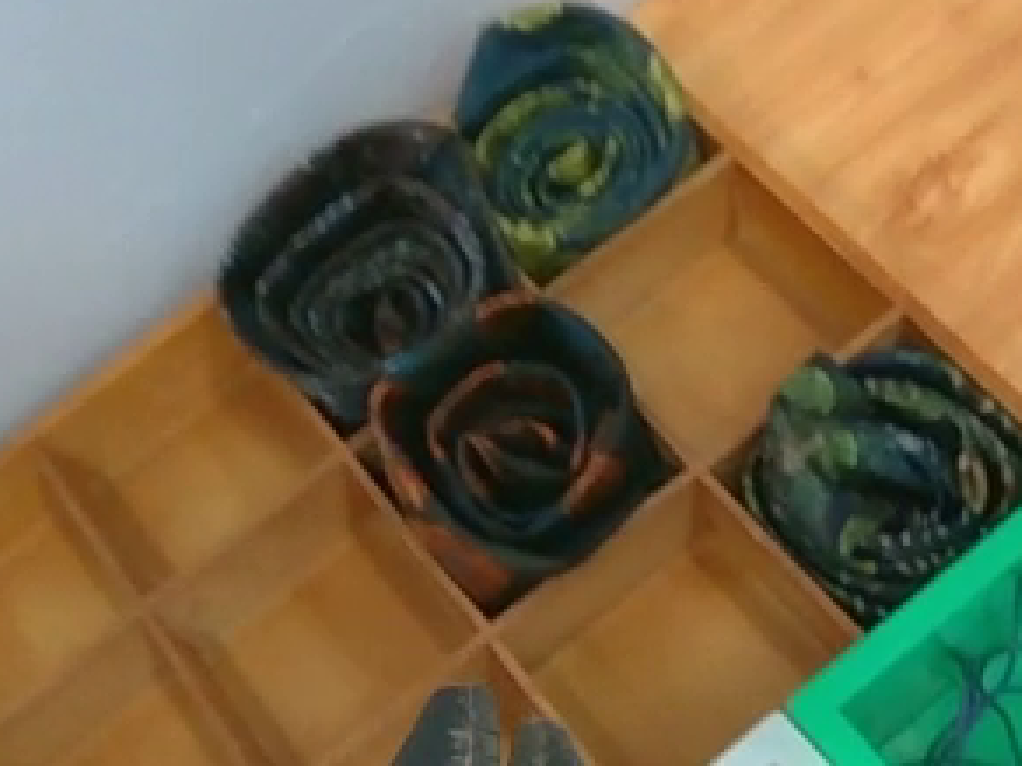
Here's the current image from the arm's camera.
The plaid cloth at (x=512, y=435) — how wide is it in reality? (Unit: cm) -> 8.4 cm
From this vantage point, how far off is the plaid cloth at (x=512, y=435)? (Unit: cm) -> 49.7 cm
